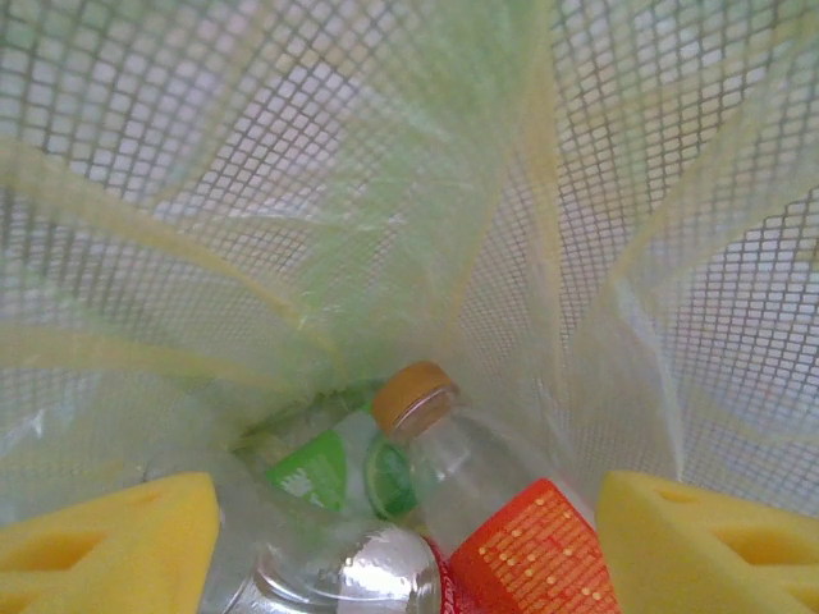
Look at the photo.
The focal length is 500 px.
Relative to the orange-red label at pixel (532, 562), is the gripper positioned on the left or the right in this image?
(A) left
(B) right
(A)
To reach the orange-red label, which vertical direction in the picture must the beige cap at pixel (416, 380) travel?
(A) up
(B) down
(B)
